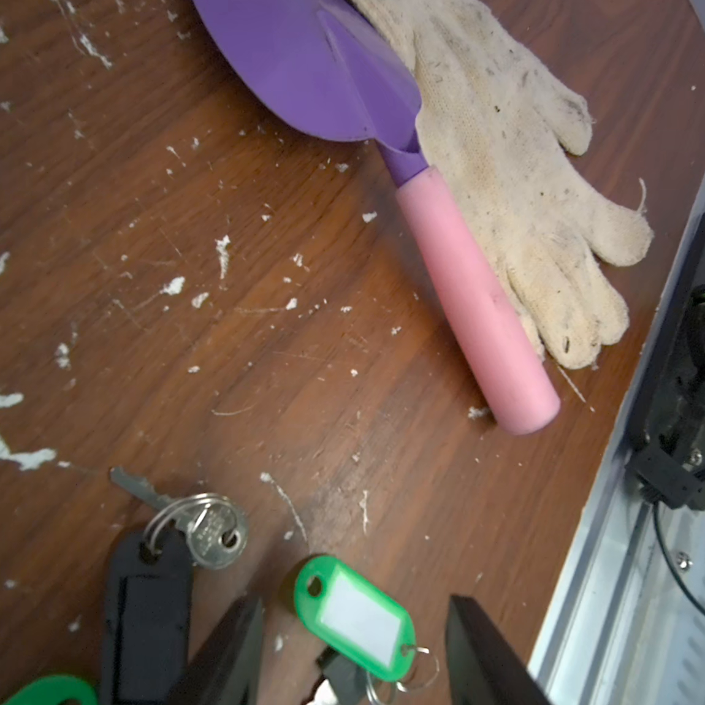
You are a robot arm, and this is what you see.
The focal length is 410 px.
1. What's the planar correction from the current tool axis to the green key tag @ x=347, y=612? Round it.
0 centimeters right and 4 centimeters down in the gripper's own frame.
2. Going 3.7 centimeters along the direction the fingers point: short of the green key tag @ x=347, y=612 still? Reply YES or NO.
NO
